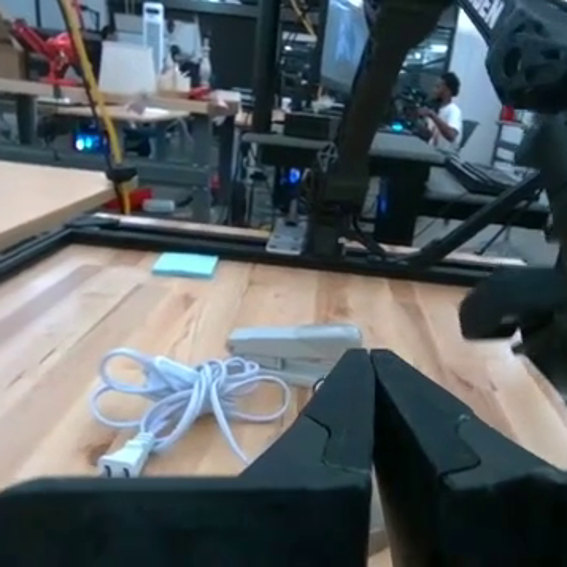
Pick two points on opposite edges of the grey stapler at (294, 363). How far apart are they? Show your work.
True span ≈ 5.0 cm
Edges: (294, 326), (294, 385)
Apparent span = 385 − 326 = 59 px
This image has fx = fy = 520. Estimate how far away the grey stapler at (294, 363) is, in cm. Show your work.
Distance = focal length × true span ÷ apparent span = 520 × 5.0 ÷ 59 = 44.1 cm
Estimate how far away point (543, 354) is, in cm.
27.6
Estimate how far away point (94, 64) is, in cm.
198.1
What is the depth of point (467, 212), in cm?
116.0
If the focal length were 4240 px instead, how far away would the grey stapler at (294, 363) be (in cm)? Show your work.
Distance = focal length × true span ÷ apparent span = 4240 × 5.0 ÷ 59 = 359.3 cm
